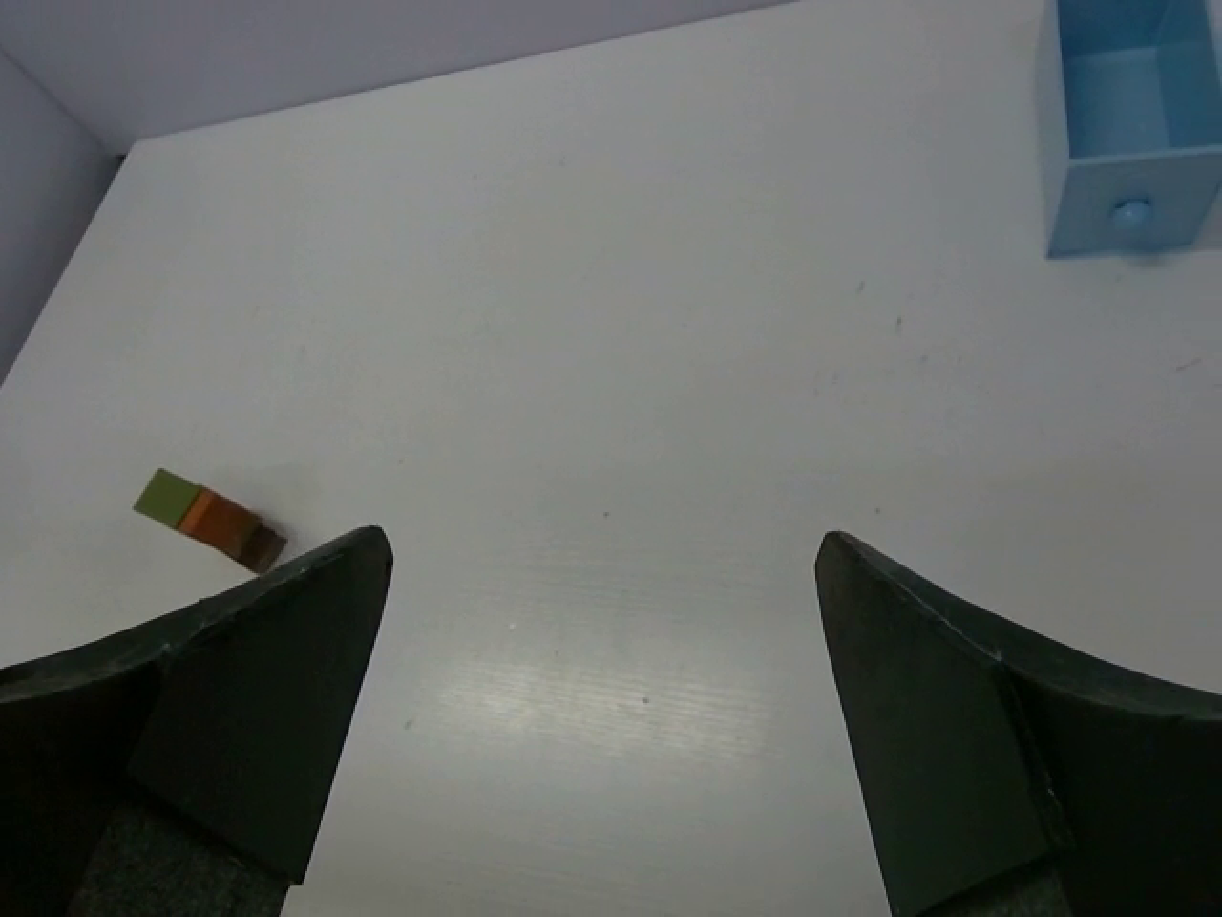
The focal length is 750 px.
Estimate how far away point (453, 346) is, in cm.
55.4
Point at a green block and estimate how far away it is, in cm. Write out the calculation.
Location: (167, 497)
Opposite edges: (156, 519), (178, 476)
Span in pixels = √((178 − 156)² + (519 − 476)²) = 48 px
Actual span ≈ 2.9 cm
Depth = focal length × actual span ÷ span in pixels = 750 × 2.9 ÷ 48 = 45.3 cm
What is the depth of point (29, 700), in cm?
6.6
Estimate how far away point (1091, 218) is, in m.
0.406
